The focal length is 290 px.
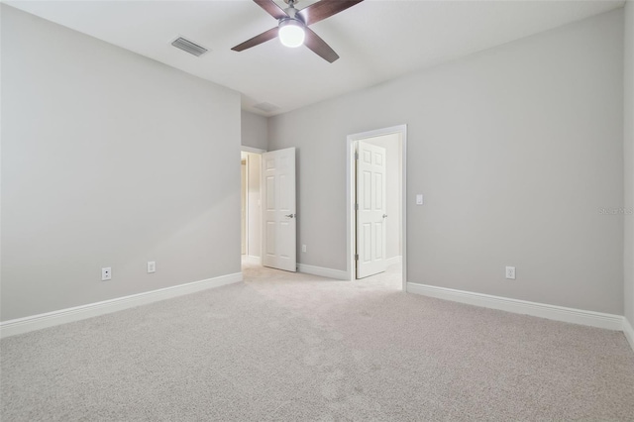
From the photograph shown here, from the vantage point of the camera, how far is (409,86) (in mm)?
3566

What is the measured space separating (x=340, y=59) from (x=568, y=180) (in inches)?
99.8

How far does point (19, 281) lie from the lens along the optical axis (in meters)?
2.44

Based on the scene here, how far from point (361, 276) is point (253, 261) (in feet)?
8.02

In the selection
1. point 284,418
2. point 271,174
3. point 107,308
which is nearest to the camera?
point 284,418

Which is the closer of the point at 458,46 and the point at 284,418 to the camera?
the point at 284,418

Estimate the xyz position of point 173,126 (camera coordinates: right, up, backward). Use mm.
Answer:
(-1707, 1010, -3453)

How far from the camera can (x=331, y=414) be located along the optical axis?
1.47m

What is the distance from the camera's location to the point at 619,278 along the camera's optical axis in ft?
8.00

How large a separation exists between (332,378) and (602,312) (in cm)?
248

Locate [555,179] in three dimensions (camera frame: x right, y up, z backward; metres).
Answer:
(2.22, 0.29, -2.69)

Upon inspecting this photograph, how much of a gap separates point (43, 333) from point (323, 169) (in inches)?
140

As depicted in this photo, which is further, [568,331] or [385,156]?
[385,156]

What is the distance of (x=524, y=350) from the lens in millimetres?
2127

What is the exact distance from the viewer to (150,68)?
3234 mm

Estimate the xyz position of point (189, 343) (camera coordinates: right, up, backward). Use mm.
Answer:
(-997, -1035, -2268)

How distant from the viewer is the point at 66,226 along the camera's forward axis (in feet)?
8.80

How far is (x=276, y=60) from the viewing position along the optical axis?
323 cm

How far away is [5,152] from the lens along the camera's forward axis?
237cm

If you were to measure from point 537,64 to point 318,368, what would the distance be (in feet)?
10.9

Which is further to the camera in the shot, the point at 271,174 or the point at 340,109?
the point at 271,174

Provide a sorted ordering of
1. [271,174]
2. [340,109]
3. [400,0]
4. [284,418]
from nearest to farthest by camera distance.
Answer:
1. [284,418]
2. [400,0]
3. [340,109]
4. [271,174]

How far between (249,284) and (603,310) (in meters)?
3.71
